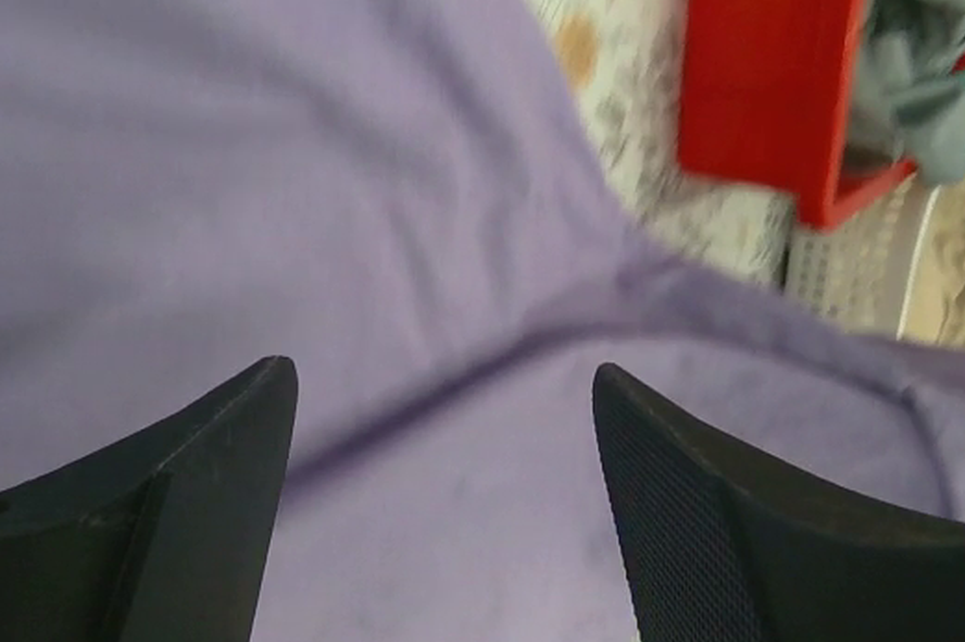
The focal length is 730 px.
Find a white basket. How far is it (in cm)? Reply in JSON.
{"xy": [852, 272], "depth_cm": 49.4}
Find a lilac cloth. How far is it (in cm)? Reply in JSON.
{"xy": [219, 100], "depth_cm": 17.7}
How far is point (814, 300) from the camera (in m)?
0.521
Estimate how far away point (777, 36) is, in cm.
31.2
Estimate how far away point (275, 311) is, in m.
0.202
